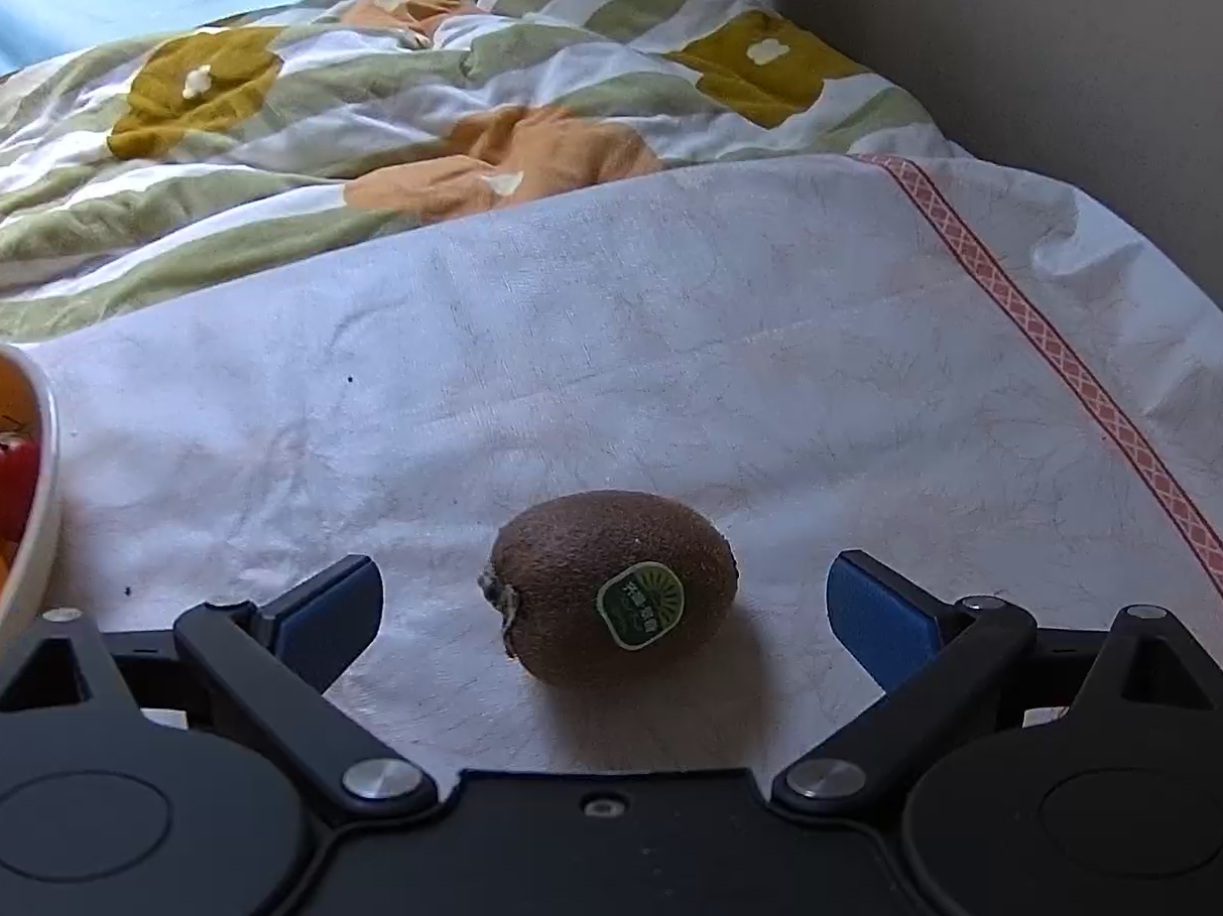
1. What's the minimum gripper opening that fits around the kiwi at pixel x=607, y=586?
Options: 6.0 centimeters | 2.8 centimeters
6.0 centimeters
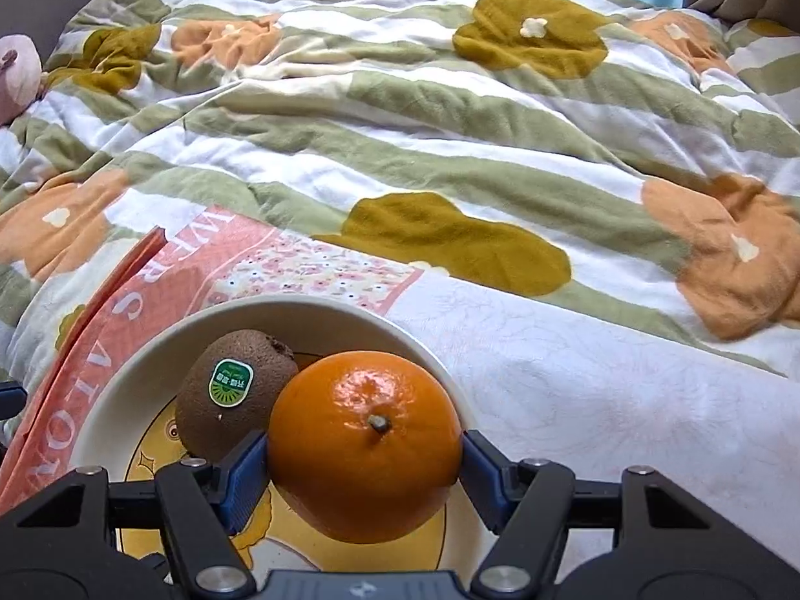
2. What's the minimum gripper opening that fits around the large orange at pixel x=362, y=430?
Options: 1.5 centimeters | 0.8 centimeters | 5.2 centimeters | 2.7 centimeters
5.2 centimeters
